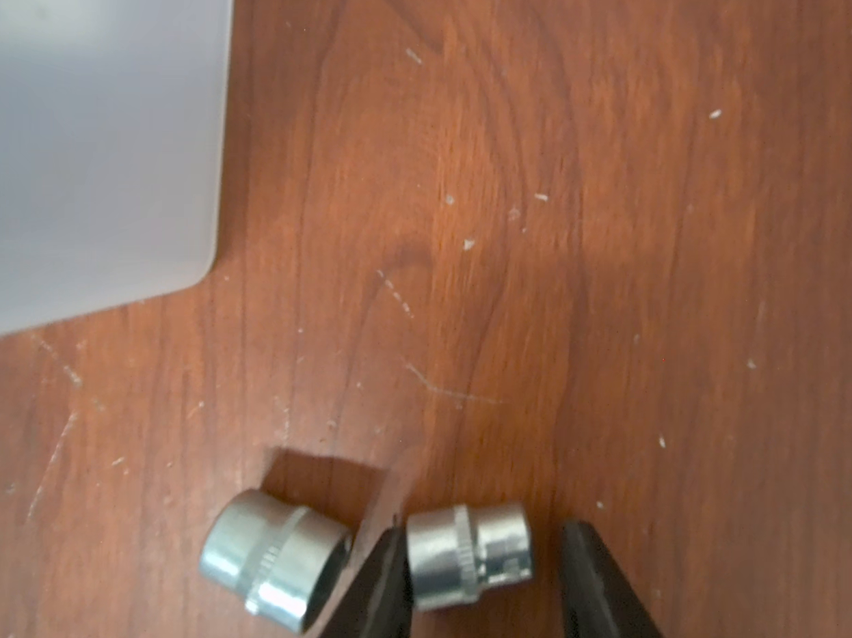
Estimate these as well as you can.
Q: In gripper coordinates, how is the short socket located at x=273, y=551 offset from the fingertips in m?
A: left 0.040 m, then up 0.012 m, then back 0.008 m
